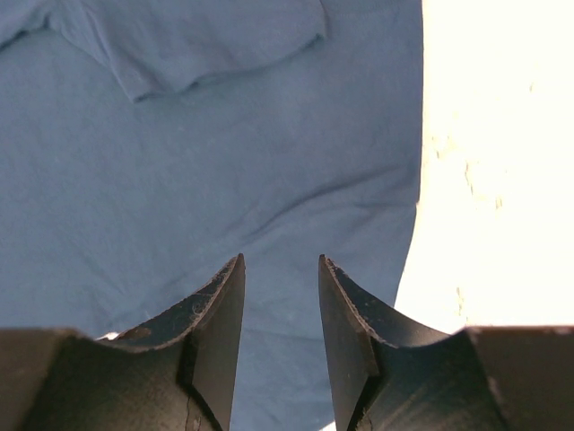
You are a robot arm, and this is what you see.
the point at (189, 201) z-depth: 26.5cm
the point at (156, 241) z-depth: 26.8cm
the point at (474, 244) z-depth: 24.9cm
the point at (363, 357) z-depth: 6.4cm
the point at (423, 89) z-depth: 24.9cm
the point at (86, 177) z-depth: 27.2cm
